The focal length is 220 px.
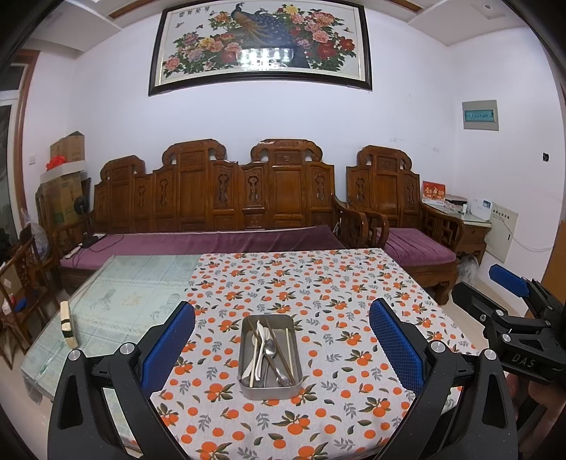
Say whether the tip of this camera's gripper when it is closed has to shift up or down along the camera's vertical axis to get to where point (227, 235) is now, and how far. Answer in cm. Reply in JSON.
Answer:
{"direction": "up", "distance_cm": 7.1}

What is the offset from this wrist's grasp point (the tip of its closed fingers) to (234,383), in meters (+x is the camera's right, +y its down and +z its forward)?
(-0.100, 0.262, 0.246)

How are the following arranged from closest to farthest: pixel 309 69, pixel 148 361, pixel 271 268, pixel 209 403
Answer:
pixel 148 361
pixel 209 403
pixel 271 268
pixel 309 69

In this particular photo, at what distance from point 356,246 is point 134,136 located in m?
1.879

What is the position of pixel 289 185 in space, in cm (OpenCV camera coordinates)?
(4.7, -39.8, 153.5)

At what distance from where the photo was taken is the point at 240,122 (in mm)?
1414

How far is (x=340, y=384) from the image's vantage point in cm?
37.4

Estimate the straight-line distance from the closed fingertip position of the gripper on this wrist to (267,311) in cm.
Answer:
50.3

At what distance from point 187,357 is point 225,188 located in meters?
1.279

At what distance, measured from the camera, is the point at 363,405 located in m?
0.315

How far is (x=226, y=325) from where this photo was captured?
1.766 feet

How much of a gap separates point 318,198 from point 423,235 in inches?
34.46

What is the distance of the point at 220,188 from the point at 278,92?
33.68 inches

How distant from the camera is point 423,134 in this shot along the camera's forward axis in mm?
1474

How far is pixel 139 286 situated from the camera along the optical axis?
0.676 m

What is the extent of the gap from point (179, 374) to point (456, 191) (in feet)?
8.139

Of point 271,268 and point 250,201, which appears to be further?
point 250,201

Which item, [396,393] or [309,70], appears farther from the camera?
[309,70]

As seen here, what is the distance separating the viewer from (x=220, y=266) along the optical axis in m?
0.835

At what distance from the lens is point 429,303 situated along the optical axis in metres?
0.591

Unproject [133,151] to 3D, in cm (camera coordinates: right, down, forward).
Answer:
(-124.7, -75.1, 139.7)

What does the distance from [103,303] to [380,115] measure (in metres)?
2.086

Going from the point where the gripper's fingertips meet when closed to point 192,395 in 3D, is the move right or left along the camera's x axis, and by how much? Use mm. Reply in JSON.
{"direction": "left", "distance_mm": 184}

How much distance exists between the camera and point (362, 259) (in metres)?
0.898

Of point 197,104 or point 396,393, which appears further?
point 197,104

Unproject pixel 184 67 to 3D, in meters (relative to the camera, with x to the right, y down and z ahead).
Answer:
(-0.777, -1.374, 1.178)

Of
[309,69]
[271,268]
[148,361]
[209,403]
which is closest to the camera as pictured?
[148,361]
